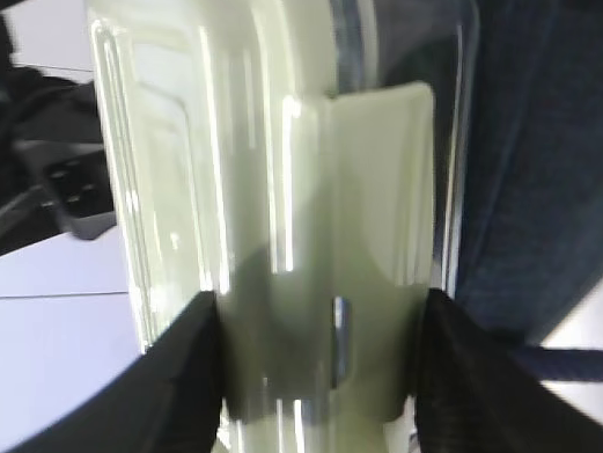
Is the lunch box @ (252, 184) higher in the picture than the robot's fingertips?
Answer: Yes.
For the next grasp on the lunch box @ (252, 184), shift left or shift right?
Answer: Left.
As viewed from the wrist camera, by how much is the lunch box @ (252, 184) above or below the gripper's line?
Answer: Up by 1.5 inches.
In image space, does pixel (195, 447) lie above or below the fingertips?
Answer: Below.
